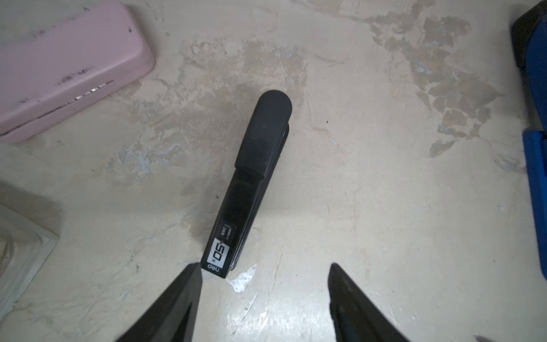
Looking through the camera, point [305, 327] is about 0.177 metres away.
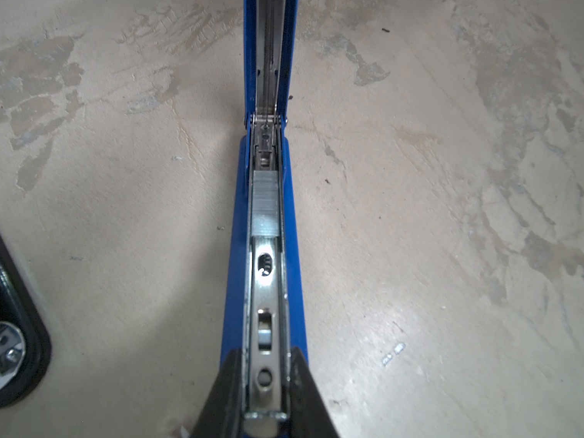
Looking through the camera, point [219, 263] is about 0.146 metres away.
